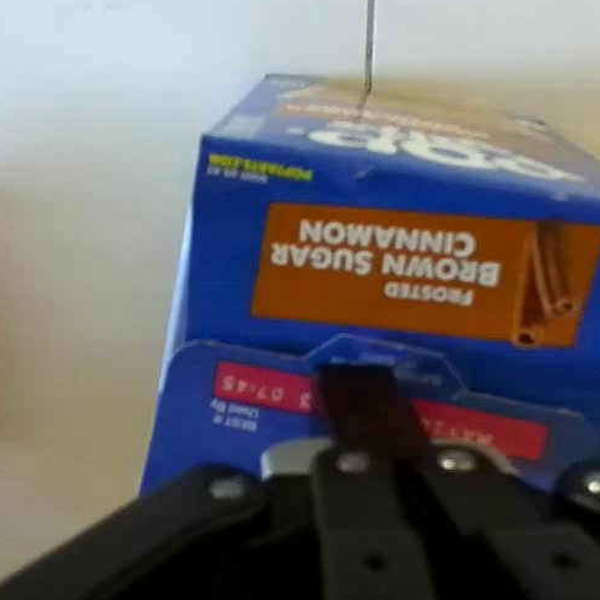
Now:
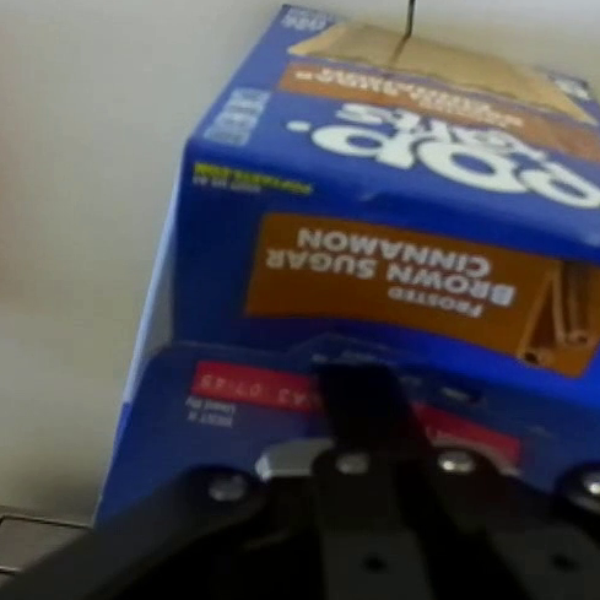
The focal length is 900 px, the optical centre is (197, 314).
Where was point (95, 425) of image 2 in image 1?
hidden
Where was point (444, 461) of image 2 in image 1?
on the gripper
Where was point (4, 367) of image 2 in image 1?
[18, 511]
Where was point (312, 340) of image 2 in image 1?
moved
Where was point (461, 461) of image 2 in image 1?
on the gripper
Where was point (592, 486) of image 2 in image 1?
on the gripper
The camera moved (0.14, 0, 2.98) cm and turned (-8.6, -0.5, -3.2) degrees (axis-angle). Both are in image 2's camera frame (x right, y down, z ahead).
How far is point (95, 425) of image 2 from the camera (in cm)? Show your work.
Match in image 1: hidden, so can't triangulate
Depth ≈ 34.5 cm
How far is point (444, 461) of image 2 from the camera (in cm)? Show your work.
Match in image 1: it moves with the camera, so can't triangulate
Depth ≈ 12.7 cm
